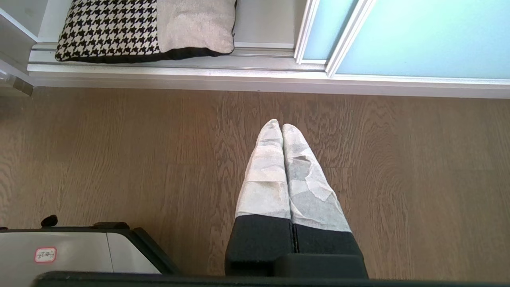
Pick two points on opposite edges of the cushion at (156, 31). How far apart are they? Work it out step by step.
Actual size ~ 39.1 cm
Opposite edges: (62, 31), (232, 31)
Size in pixels = 232 - 62 = 170 px
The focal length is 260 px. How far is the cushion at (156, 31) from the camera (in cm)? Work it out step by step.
Depth = focal length * actual size / size in pixels = 260 * 39.1 / 170 = 59.8 cm
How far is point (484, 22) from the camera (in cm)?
48.1
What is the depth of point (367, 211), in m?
0.669
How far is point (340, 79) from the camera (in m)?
0.689
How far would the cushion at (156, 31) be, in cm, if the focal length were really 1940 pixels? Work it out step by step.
Depth = focal length * actual size / size in pixels = 1940 * 39.1 / 170 = 446.2 cm
